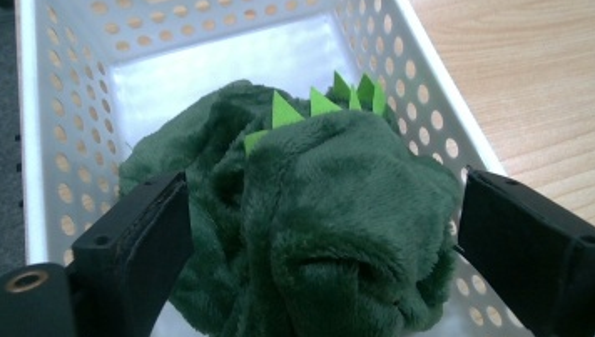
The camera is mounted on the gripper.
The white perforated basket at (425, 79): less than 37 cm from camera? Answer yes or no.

Yes.

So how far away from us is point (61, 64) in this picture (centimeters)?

~17.2 cm.

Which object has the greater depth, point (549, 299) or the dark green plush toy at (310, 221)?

The dark green plush toy at (310, 221).

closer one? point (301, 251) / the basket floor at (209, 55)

Point (301, 251).

